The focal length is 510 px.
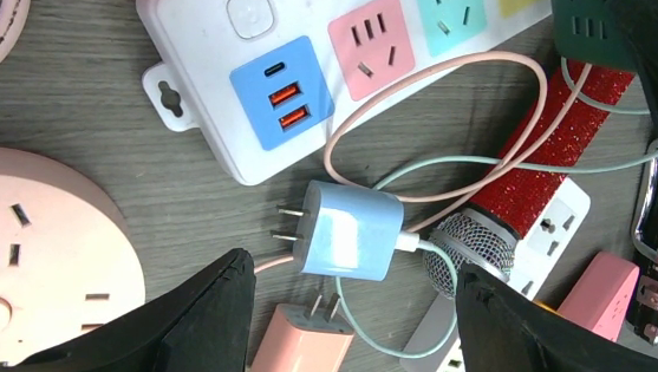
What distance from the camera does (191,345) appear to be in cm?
9.2

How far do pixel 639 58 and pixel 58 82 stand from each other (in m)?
0.207

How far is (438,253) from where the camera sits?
0.262 meters

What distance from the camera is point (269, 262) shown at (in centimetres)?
25.3

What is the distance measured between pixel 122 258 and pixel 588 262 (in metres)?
0.358

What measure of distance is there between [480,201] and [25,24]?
21.9 cm

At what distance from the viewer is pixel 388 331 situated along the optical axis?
31.5 cm

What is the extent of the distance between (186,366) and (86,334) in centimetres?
1.7

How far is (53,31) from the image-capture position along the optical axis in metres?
0.182

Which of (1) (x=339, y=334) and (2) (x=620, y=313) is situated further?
(2) (x=620, y=313)

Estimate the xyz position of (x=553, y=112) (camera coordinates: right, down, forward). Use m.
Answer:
(0.125, -0.041, 0.276)

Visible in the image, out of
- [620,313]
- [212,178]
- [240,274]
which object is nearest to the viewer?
[240,274]

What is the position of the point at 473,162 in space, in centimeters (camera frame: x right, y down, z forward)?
(8.5, -1.4, 29.6)

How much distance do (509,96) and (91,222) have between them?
227mm

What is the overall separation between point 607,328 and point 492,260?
0.642 ft

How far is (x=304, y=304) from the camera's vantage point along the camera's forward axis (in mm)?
275

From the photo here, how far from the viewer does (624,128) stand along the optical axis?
1.178ft

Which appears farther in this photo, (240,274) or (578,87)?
(578,87)

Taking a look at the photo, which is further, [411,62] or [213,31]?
[411,62]

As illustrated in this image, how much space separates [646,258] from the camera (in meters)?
0.415

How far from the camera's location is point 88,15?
18.5cm

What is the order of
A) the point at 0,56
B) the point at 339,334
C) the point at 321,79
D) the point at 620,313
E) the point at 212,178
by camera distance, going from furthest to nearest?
the point at 620,313, the point at 339,334, the point at 212,178, the point at 321,79, the point at 0,56

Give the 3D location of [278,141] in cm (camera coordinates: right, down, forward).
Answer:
(-1.9, -1.7, 20.1)
